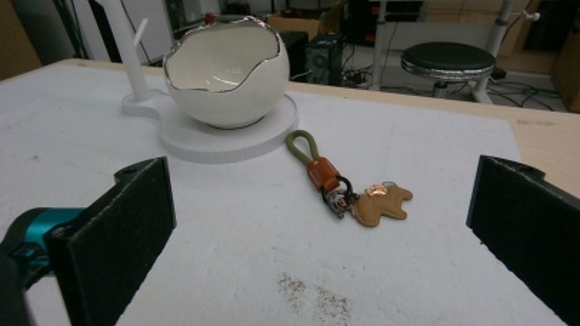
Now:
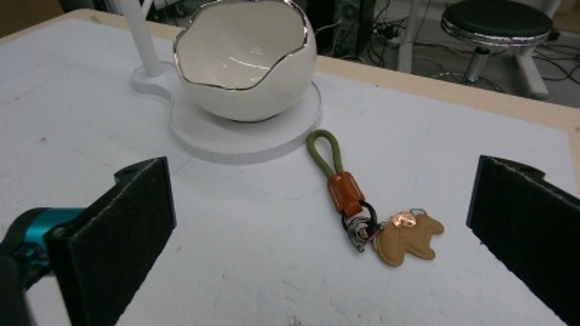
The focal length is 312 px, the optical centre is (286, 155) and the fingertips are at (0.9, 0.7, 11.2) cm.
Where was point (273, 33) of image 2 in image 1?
[250, 53]
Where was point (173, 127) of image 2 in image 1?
[163, 137]
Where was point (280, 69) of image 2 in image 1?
[258, 73]
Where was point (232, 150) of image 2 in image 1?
[218, 149]
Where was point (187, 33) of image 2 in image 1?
[176, 54]
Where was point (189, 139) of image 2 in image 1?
[178, 144]
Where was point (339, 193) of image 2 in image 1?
[317, 173]
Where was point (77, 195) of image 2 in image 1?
[72, 198]
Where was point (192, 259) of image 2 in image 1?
[185, 238]
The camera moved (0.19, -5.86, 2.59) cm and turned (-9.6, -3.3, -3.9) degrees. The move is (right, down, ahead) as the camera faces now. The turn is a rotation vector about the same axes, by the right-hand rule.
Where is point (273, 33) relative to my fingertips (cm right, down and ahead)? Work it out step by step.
Same point in image 1: (250, 53)
Lens distortion: small
With the camera's turn undone = (250, 53) rotated by (9.6, 3.3, 3.9) degrees = (276, -10)
Shift in y = -10 - 33 = -43 px
Pixels from centre = -10 - 155 = -165 px
Depth = (focal length × move down - pixels from centre × move ahead) / shift = (312 × (-5.86) - (-165) × 2.59) / (-43) = (-1828.32 - (-427.35)) / (-43) = -1400.97 / (-43) = 32.6 cm
Right of the camera = (x - centre x) × depth / focal length = (273 - 286) × 32.6 / 312 = -1.4 cm
Down from the camera = (y - centre y) × depth / focal length = (33 - 155) × 32.6 / 312 = -12.7 cm
Offset = (right, down, depth) - fingertips = (-1.4, -12.7, 32.6) - (0.9, 0.7, 11.2) = (-2.3, -13.4, 21.4) cm
Between the fingers? no
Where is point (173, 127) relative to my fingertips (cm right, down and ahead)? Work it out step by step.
Same point in image 1: (163, 137)
Lens distortion: small
With the camera's turn undone = (163, 137) rotated by (9.6, 3.3, 3.9) degrees = (184, 77)
Shift in y = 77 - 127 = -50 px
Pixels from centre = 77 - 155 = -78 px
Depth = (focal length × move down - pixels from centre × move ahead) / shift = (312 × (-5.86) - (-78) × 2.59) / (-50) = (-1828.32 - (-202.02)) / (-50) = -1626.3 / (-50) = 32.5 cm
Right of the camera = (x - centre x) × depth / focal length = (173 - 286) × 32.5 / 312 = -11.8 cm
Down from the camera = (y - centre y) × depth / focal length = (127 - 155) × 32.5 / 312 = -2.9 cm
Offset = (right, down, depth) - fingertips = (-11.8, -2.9, 32.5) - (0.9, 0.7, 11.2) = (-12.7, -3.6, 21.3) cm
Between the fingers? no
